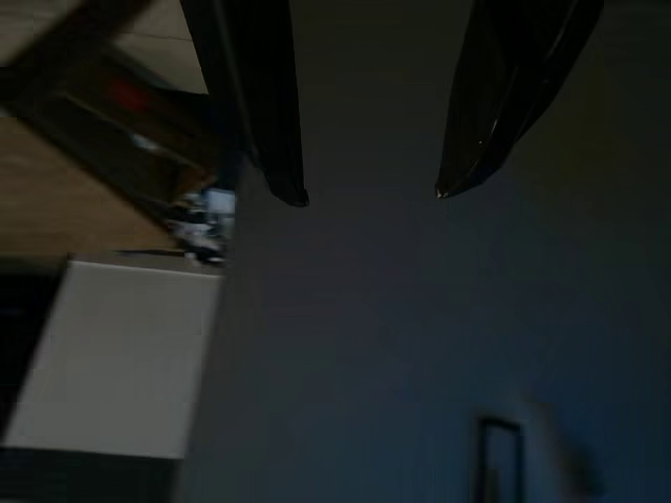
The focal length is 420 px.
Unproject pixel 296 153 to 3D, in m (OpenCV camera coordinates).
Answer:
(-0.008, -0.022, 0.087)

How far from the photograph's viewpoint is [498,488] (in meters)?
0.416

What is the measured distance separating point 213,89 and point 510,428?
18.71 inches

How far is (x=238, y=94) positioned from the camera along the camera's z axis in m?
0.070

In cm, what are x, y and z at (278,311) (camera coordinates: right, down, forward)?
(-6.6, 6.1, 48.4)

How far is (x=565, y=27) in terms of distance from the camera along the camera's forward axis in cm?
6.2

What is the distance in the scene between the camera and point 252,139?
0.079 m

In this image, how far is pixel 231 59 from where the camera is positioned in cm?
6.5

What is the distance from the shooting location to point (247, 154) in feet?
0.288

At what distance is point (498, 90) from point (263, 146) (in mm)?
44

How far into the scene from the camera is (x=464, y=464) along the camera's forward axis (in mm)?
425

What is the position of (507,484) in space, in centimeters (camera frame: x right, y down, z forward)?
(17.5, 22.9, 41.9)

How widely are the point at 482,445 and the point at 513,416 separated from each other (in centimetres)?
4.8

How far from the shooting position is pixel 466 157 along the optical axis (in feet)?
0.305

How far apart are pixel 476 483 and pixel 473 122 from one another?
433 mm

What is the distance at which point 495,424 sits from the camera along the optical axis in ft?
1.459
